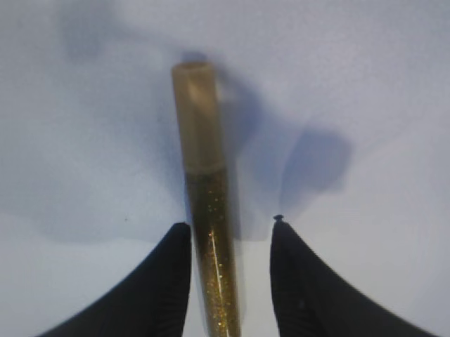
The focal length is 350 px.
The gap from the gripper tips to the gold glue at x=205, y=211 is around 1.8 centimeters.
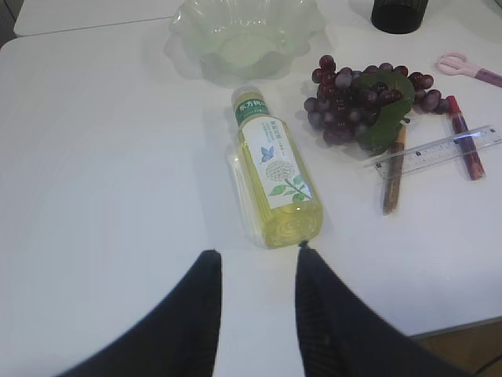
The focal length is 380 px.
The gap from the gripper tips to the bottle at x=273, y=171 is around 25.6 centimeters.
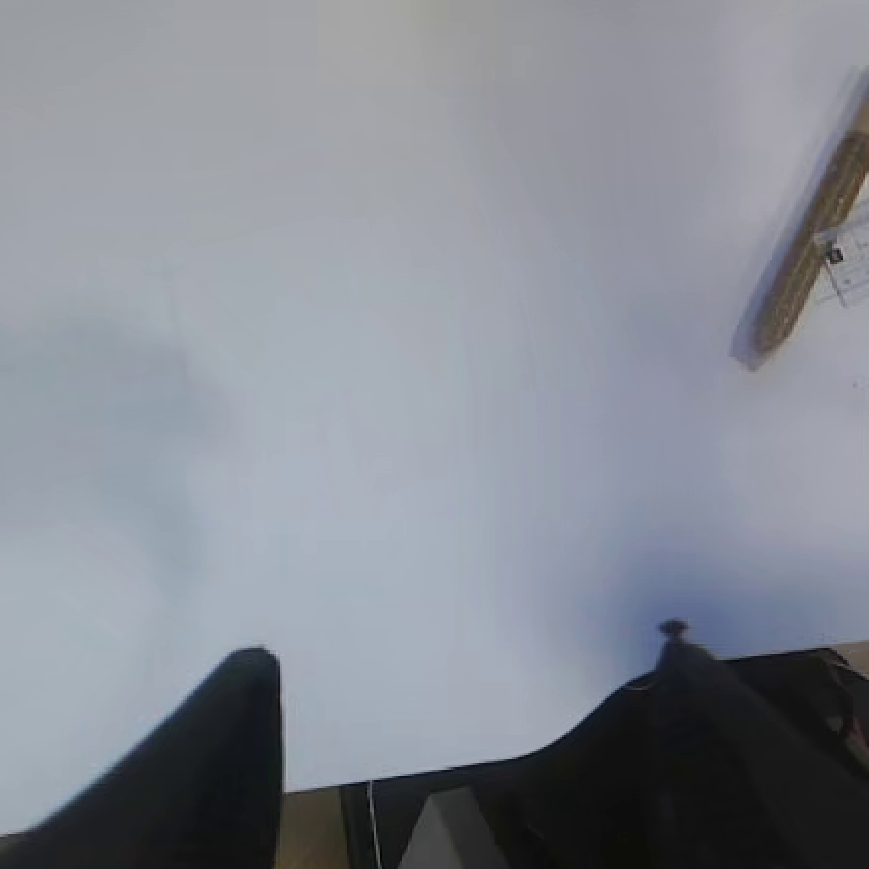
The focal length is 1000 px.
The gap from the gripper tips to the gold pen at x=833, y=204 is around 32.3 centimeters.
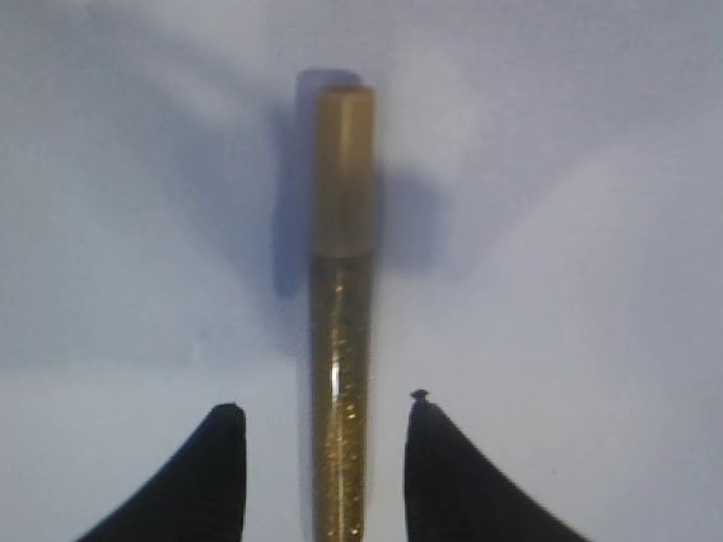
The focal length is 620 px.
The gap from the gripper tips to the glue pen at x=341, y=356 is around 2.5 centimeters.
